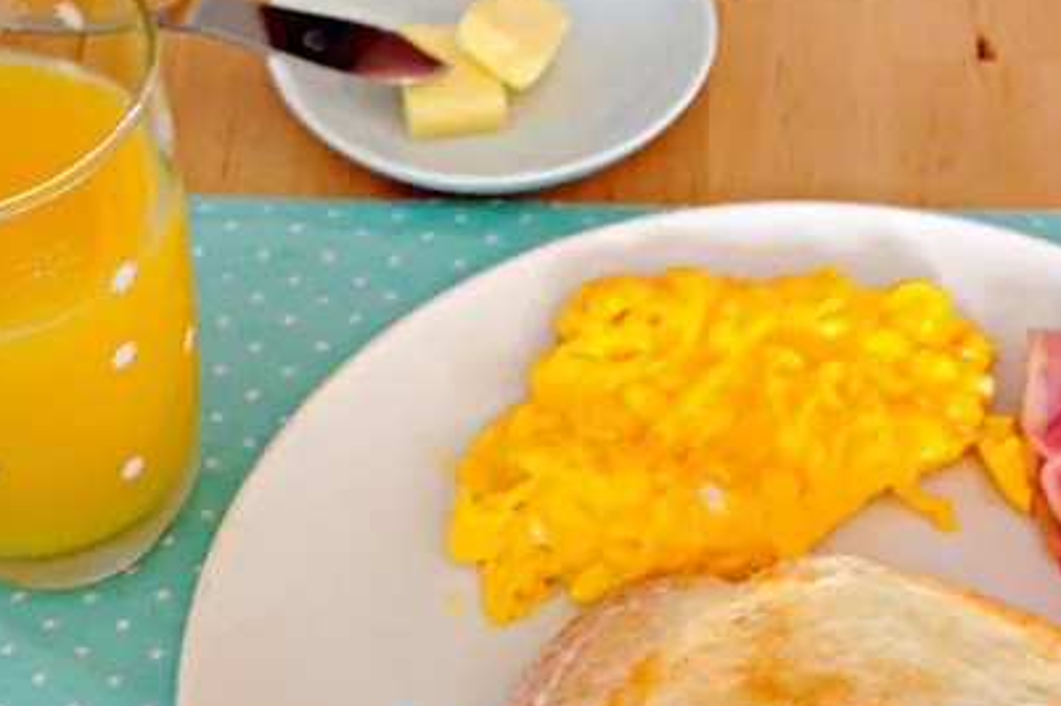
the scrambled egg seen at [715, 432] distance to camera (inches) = 25.4
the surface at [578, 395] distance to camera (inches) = 25.3
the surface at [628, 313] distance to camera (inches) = 25.5
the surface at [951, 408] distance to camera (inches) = 25.4
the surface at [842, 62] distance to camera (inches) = 29.9
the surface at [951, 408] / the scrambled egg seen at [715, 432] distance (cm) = 4.6
